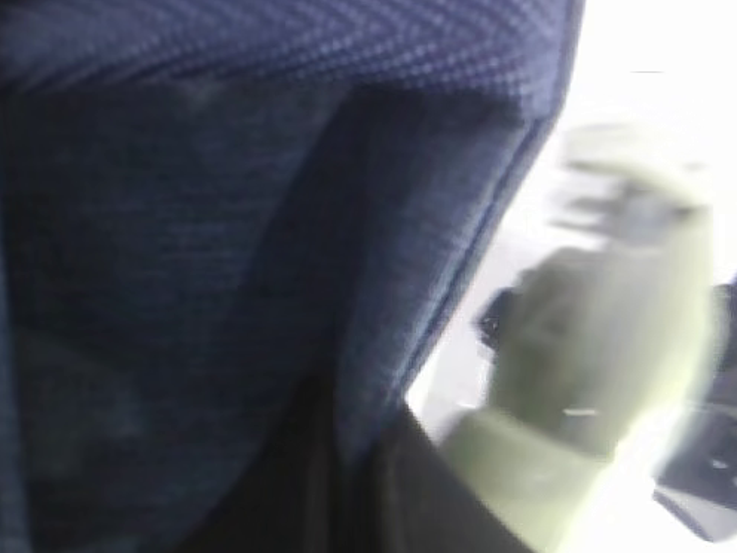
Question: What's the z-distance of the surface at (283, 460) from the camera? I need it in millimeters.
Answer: 91 mm

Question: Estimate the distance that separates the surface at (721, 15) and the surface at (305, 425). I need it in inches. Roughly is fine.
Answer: 27 in

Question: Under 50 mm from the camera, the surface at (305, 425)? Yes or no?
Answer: no

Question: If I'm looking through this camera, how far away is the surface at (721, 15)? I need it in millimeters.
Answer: 648 mm

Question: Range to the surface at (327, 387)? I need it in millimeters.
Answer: 113 mm

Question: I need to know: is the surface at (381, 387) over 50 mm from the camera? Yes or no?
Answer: yes

